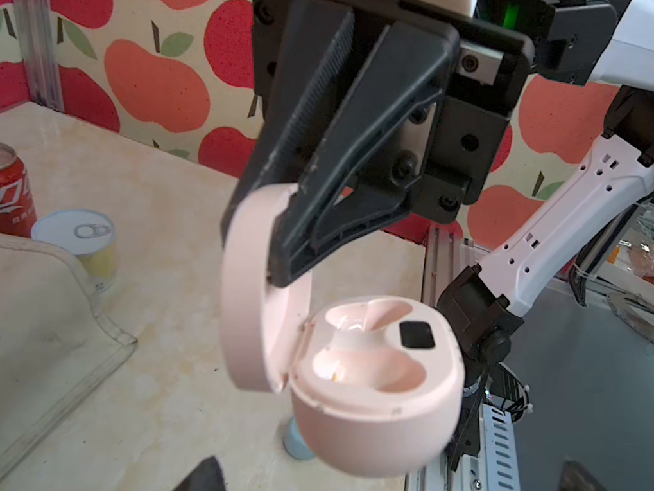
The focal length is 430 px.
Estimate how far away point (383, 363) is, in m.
0.099
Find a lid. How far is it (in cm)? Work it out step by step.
Pixel: (258, 292)
Opposite edges: (264, 391), (267, 185)
Size in the image = √((267 − 264)² + (391 − 185)²) = 206 px
Physical size ≈ 4.2 cm
Distance from the camera = focal length × physical size / size in the image = 430 × 4.2 / 206 = 8.8 cm
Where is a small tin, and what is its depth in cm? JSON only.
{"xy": [79, 241], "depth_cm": 46.0}
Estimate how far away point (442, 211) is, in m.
0.164
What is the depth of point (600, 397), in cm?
62.2
